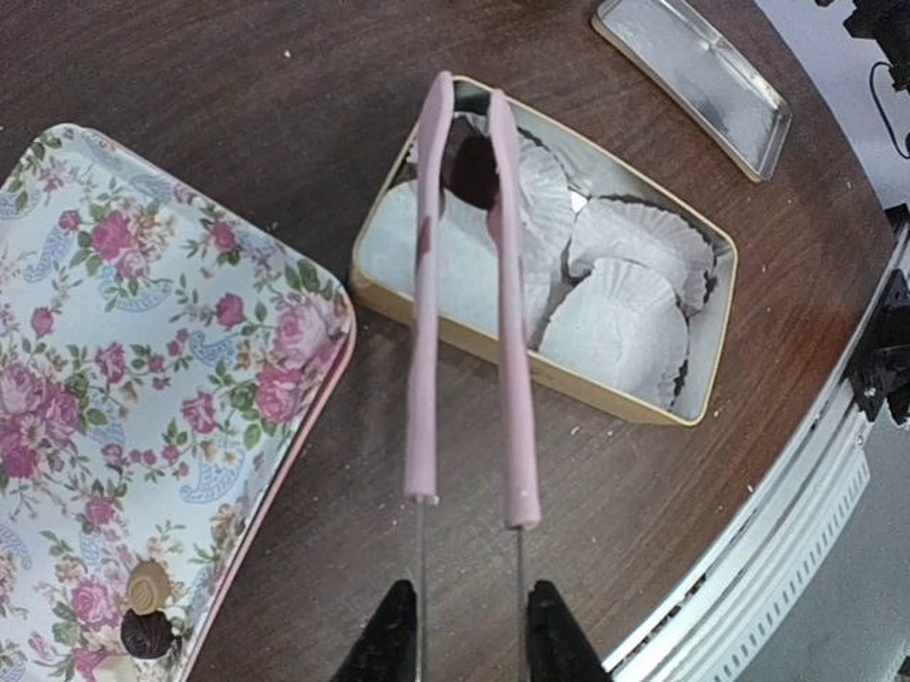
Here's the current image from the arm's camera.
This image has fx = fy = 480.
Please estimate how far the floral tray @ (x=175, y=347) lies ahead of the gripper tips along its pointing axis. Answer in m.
Approx. 0.117 meters.
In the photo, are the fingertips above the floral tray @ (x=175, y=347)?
No.
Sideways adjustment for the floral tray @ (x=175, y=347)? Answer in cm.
14.0 centimeters to the left.
